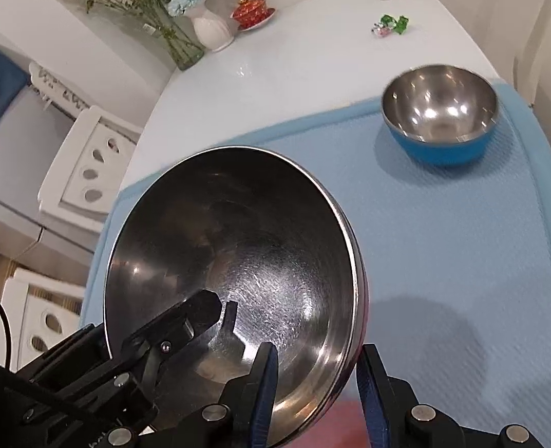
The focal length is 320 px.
What's the z-distance of the spot at (530, 275) from the camera (centimeters)? Round it. Answer in a sentence.

The spot at (530, 275) sits about 20 cm away.

The spot at (535, 423) is it farther from camera than the spot at (56, 180)?

No.

what is distance of the spot at (477, 290) to the camera
I need it in centimeters. Round it. Tell me briefly.

About 22 cm.

The spot at (335, 299) and the spot at (87, 301): which one is nearer to the camera? Answer in a sentence.

The spot at (335, 299) is nearer the lens.

What's the z-distance of the spot at (263, 124) from the camera (centimeters)? Round it. Tell me briefly.

Around 49 cm.

What's the distance between the spot at (335, 299) and the spot at (530, 275) (centimeters)? Round it. Tell me briefly.

Somewhere around 20 cm.

